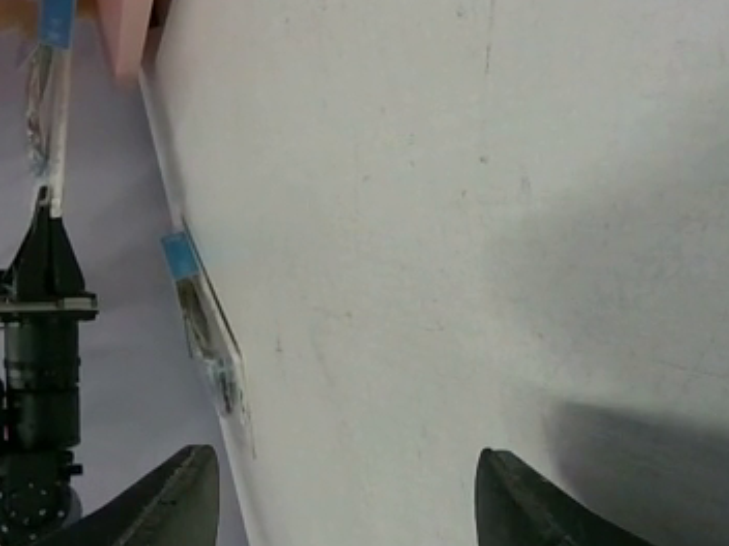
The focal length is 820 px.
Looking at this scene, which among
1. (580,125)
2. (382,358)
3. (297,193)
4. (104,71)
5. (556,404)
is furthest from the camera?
(104,71)

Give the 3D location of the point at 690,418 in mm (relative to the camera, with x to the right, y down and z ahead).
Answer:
(44, 20, 109)

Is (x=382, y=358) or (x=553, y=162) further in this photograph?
(x=382, y=358)

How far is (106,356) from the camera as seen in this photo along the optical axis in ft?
2.609

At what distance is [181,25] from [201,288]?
0.226 m

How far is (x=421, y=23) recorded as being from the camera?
0.544 feet

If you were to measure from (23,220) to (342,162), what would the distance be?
622 mm

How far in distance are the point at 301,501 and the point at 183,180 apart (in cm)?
27.8

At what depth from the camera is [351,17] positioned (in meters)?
0.202

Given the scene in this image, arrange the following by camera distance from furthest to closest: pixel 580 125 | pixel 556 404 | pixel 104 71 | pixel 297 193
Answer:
pixel 104 71, pixel 297 193, pixel 556 404, pixel 580 125

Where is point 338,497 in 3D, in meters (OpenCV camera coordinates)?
(-0.011, 0.094, 0.336)

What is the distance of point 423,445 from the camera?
218 millimetres

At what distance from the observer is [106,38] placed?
0.587 m

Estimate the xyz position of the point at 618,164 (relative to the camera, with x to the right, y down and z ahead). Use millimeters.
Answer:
(35, -15, 115)

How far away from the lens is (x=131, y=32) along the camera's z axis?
483 millimetres

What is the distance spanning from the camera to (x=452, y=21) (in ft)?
0.502

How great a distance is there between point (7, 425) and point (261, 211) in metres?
0.391

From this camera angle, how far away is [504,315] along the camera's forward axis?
0.516 ft

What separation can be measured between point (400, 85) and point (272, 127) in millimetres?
132

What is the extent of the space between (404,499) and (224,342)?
335 millimetres

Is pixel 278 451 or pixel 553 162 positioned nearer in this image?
pixel 553 162

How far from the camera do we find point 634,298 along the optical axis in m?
0.117

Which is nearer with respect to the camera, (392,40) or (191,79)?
(392,40)
